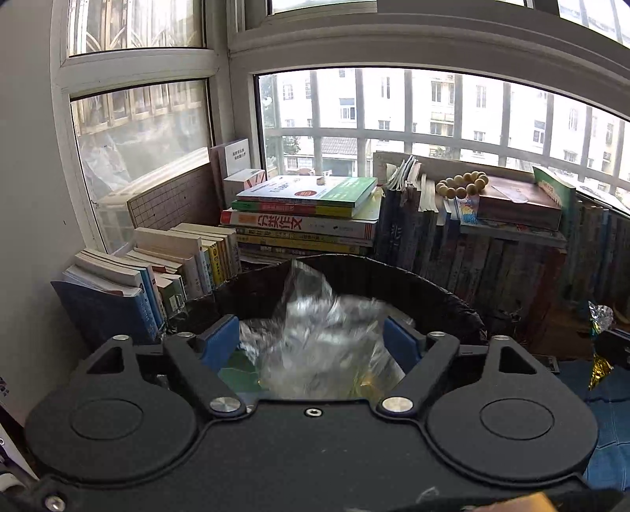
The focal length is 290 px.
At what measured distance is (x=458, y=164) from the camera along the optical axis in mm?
567

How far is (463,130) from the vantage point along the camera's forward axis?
60.1cm

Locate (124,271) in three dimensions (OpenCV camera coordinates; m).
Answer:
(-0.226, 0.027, 0.300)

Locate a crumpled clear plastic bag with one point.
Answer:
[315, 331]

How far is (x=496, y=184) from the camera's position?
18.84 inches

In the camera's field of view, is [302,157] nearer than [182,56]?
No

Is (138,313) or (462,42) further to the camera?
(462,42)

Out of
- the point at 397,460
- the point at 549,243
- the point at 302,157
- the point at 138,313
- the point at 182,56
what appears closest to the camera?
the point at 397,460

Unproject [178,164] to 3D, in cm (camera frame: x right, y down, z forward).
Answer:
(-31.3, -19.4, 61.2)

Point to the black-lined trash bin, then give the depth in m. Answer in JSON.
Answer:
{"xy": [433, 299], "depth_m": 0.287}

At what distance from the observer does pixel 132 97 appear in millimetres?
447

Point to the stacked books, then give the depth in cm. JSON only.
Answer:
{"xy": [307, 212], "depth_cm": 49.6}

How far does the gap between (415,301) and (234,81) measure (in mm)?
680

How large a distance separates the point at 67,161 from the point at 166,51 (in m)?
0.314

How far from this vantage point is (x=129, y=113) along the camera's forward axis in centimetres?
45.3

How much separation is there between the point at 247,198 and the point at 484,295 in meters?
0.489

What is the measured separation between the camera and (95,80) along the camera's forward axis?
335 mm

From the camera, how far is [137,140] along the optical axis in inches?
19.32

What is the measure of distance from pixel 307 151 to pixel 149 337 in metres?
0.641

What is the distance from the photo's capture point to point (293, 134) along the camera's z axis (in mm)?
775
